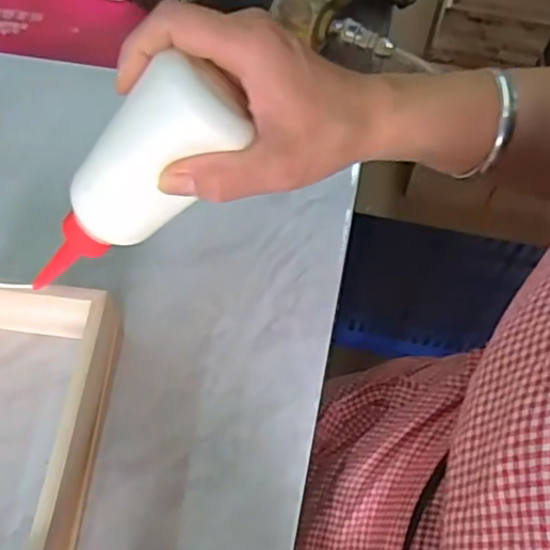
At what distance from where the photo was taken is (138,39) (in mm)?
293

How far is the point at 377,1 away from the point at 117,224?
15.34 inches

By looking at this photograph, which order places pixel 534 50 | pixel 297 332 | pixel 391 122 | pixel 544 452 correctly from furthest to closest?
pixel 534 50 → pixel 297 332 → pixel 391 122 → pixel 544 452

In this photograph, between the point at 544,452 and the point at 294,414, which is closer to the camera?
the point at 544,452

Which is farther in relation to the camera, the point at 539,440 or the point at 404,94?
the point at 404,94

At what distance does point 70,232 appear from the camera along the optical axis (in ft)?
1.129

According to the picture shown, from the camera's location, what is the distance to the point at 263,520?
354 mm

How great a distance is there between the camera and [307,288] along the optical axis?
437mm

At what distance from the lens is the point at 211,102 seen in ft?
0.996

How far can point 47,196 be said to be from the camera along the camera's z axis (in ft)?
1.525

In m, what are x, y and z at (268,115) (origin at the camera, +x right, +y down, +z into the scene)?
(-0.004, -0.076, 0.304)

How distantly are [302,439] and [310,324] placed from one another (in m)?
0.080

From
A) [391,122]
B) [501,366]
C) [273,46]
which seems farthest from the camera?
[391,122]

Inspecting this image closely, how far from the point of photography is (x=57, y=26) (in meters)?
0.607

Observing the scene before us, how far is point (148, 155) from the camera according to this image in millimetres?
316

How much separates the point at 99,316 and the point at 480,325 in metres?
0.798

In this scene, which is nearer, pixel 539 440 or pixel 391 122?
pixel 539 440

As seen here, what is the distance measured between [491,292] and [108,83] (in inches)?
25.85

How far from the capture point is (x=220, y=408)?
38.3 centimetres

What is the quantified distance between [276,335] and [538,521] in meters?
0.252

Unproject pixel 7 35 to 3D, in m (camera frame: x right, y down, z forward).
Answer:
(-0.263, -0.234, 0.608)

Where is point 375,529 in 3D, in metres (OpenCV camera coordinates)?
(0.058, 0.147, 0.353)

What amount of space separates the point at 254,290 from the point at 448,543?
0.252 metres
